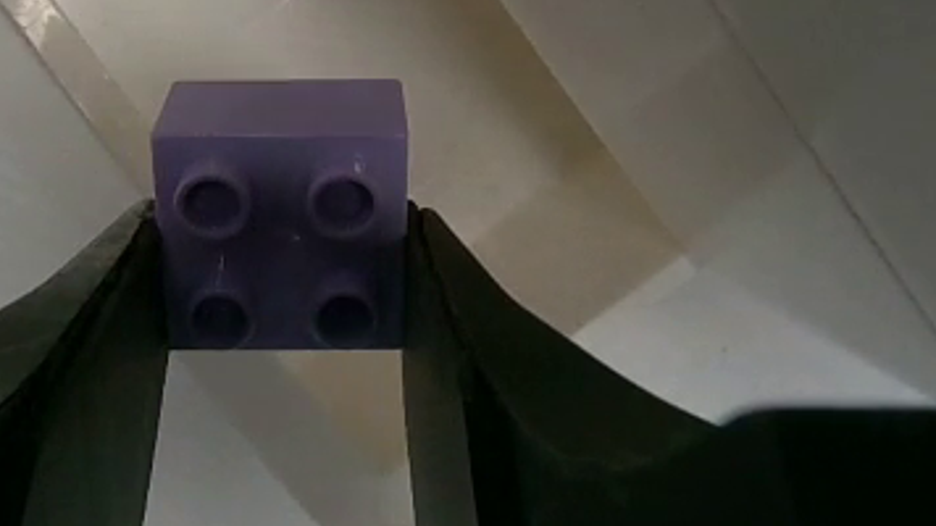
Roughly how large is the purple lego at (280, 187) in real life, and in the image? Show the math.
Actual size ≈ 3.5 cm
Opposite edges: (280, 82), (280, 348)
Apparent size = 348 − 82 = 266 px
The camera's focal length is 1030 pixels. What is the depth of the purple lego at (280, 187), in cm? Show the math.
Depth = focal length × actual size ÷ apparent size = 1030 × 3.5 ÷ 266 = 13.6 cm
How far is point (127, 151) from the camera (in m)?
0.251
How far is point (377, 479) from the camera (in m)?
0.191
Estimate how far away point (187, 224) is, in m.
0.127
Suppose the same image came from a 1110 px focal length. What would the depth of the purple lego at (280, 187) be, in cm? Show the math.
Depth = focal length × actual size ÷ apparent size = 1110 × 3.5 ÷ 266 = 14.6 cm
